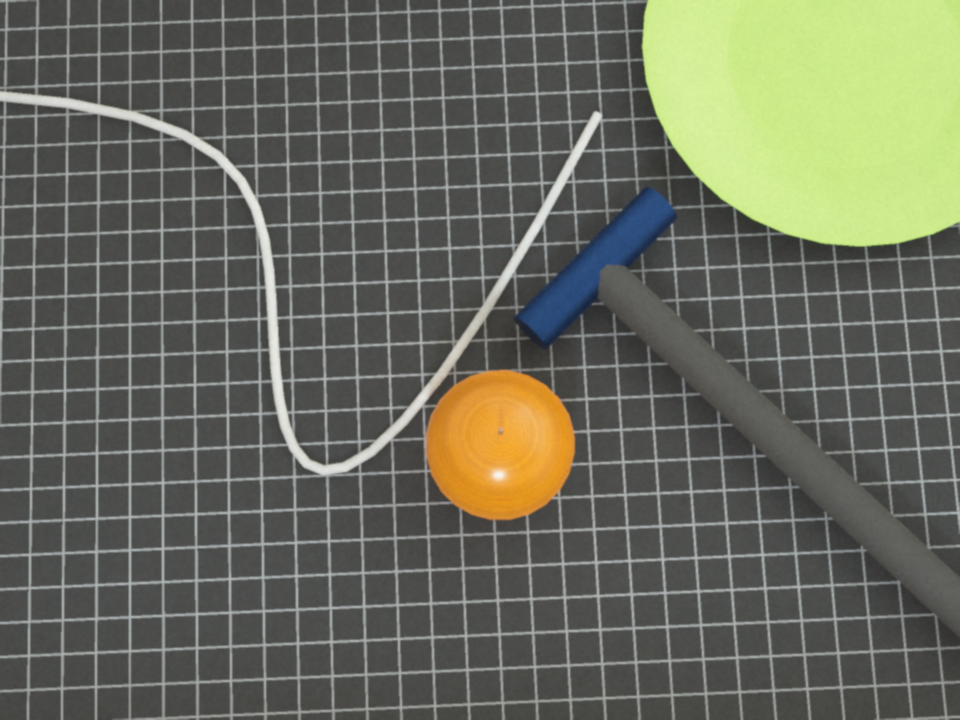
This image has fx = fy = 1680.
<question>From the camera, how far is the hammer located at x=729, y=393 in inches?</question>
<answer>~37.5 inches</answer>
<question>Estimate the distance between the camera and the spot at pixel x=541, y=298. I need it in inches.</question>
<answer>~38.0 inches</answer>
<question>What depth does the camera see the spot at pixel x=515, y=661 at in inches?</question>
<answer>~37.2 inches</answer>
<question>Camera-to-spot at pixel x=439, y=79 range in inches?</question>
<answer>~40.2 inches</answer>
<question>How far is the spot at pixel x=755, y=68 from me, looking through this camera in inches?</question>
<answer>~40.0 inches</answer>
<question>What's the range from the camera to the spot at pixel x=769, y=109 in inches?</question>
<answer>~39.8 inches</answer>
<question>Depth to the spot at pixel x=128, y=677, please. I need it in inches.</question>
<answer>~37.2 inches</answer>
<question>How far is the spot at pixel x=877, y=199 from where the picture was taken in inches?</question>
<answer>~39.0 inches</answer>
